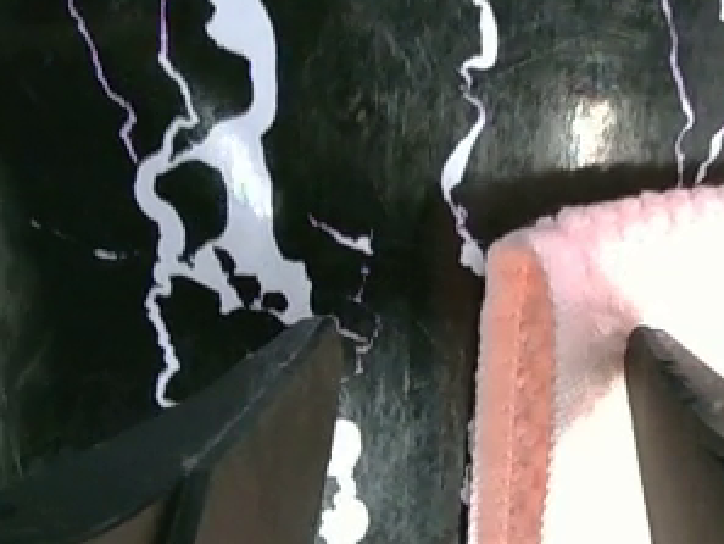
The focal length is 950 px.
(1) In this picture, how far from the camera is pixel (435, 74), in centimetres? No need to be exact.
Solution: About 15 centimetres
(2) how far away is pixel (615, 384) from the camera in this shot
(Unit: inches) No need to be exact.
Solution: About 6 inches
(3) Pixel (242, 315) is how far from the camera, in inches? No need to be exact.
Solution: About 6 inches
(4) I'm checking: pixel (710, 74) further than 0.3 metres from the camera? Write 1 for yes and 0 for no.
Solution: 0
